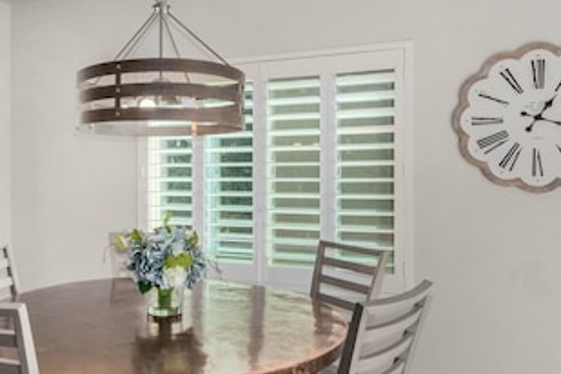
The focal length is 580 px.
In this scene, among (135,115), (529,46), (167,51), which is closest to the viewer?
(135,115)

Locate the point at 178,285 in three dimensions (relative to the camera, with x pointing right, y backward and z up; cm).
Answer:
(-40, -218, -38)

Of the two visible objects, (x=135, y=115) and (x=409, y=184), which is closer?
(x=135, y=115)

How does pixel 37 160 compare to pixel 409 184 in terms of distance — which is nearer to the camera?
pixel 409 184

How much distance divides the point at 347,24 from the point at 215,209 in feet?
4.71

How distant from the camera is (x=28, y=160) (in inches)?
170

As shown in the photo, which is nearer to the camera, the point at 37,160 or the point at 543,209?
the point at 543,209

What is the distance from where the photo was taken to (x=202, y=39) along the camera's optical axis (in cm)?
388

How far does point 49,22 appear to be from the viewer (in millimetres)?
4249

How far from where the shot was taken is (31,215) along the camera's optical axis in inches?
170

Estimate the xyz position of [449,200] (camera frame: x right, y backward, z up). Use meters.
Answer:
(0.92, -3.49, -0.07)

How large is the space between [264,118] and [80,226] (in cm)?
164

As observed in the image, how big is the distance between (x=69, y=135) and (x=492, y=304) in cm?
303

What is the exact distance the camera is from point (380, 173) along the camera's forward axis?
3581mm

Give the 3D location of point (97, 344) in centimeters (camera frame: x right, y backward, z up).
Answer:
(-62, -187, -53)

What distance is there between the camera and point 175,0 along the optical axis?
393 centimetres

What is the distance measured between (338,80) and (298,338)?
6.55 feet

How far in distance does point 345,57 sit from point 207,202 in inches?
50.2

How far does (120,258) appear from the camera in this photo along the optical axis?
11.7 feet

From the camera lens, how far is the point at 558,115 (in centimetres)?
331

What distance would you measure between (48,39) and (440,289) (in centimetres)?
329

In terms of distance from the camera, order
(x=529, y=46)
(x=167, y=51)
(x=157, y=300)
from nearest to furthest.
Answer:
(x=157, y=300) → (x=529, y=46) → (x=167, y=51)

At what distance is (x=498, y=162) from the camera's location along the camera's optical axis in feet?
11.1
